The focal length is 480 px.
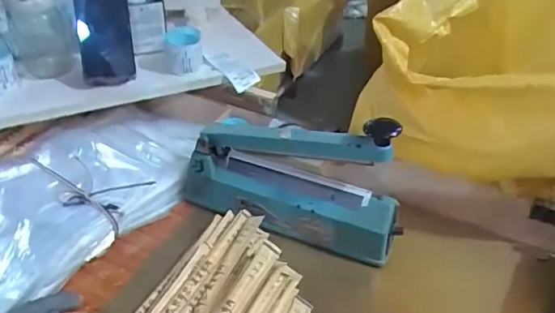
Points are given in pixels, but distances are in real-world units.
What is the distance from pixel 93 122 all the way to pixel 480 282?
636mm

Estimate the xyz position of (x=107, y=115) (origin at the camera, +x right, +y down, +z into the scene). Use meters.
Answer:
(-0.291, -0.070, 0.814)

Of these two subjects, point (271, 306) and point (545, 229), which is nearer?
point (271, 306)

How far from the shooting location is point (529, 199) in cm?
64.9

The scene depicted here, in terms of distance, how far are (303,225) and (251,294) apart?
0.140m

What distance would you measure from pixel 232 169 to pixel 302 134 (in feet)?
0.401

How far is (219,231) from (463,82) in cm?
35.5

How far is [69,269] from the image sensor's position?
576 mm

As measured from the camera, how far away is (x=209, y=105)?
82.8cm

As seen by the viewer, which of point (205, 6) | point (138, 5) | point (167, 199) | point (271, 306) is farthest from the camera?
point (205, 6)

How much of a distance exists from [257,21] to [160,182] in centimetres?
84.5

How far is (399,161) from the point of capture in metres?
0.706

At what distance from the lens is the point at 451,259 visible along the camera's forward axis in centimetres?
64.4

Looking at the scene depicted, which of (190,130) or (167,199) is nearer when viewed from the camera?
(167,199)

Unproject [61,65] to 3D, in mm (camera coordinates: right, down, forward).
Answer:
(-340, -143, 750)

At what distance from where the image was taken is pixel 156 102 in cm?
84.8

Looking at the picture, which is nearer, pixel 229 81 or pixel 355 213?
pixel 355 213

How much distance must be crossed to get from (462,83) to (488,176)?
165 mm

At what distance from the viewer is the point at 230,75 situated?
0.795m

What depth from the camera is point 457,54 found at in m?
0.790

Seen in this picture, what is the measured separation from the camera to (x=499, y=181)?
0.662 meters

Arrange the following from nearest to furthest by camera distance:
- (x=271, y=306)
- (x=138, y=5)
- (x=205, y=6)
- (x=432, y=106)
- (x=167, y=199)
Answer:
(x=271, y=306), (x=432, y=106), (x=167, y=199), (x=138, y=5), (x=205, y=6)

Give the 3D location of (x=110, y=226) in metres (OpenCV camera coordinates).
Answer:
(-0.220, 0.092, 0.628)
